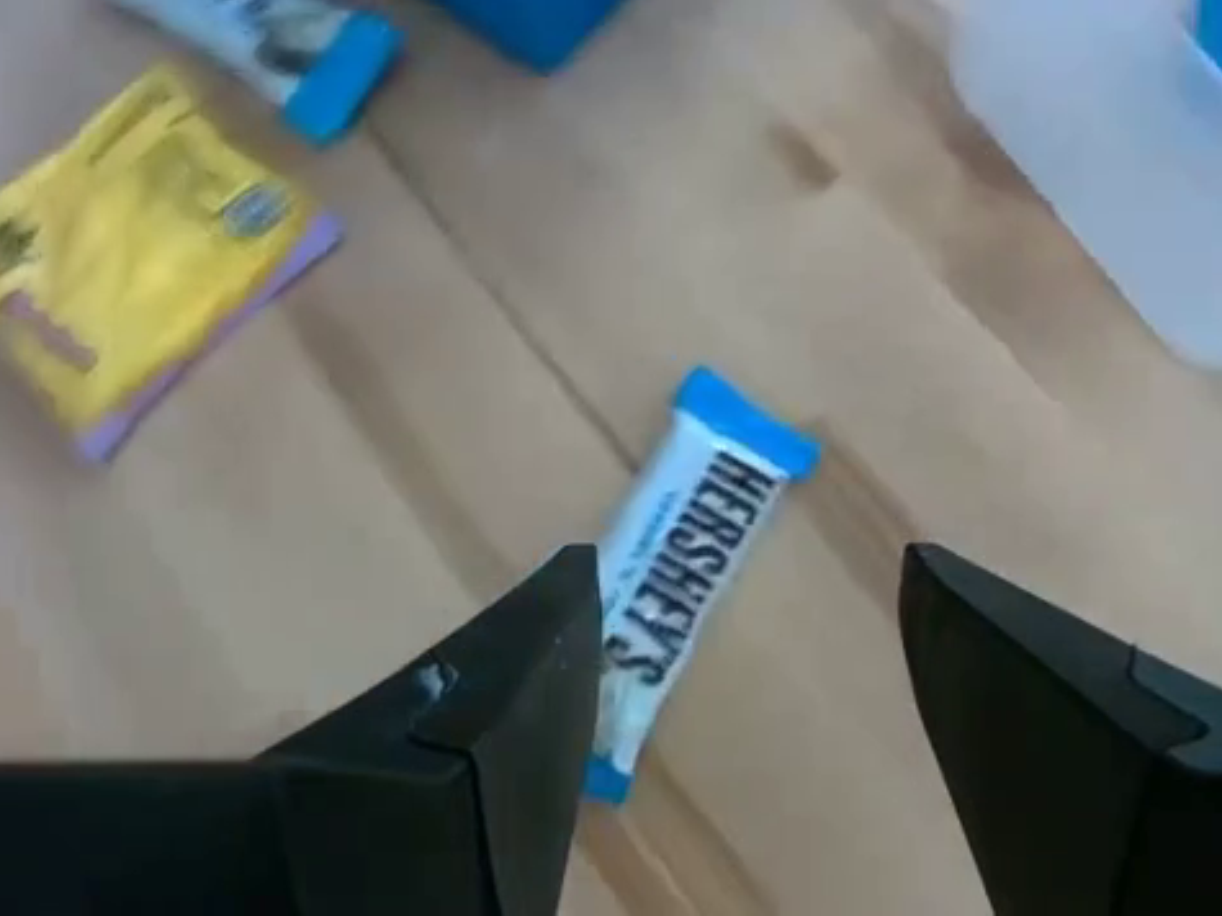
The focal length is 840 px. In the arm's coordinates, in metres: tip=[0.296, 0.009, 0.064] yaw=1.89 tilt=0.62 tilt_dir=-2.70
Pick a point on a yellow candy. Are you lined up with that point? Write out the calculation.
Yellow candy: at (106, 258)
Going straight down, the gripper lands at: (771, 619)
Offset right in the image ≈ -0.149 m
Offset up in the image ≈ 0.080 m
Image right, in the arm's axes = (cos(yaw), sin(yaw)) = (cos(1.89), sin(1.89)) = (-0.314, 0.949)
Image up, in the arm's axes = (-sin(yaw), cos(yaw)) = (-0.949, -0.314)
Move = offset right × image right + offset up × image up = -0.149 × (-0.314, 0.949) + 0.080 × (-0.949, -0.314) = (-0.029, -0.167) m
Target = tip + move = (0.296, 0.009) + (-0.029, -0.167) = (0.267, -0.158) m
Length of the move = √((-0.029)² + (-0.167)²) = 0.169 m
Lined up (within 0.02 m)? 0.169 ≥ 0.02, so no
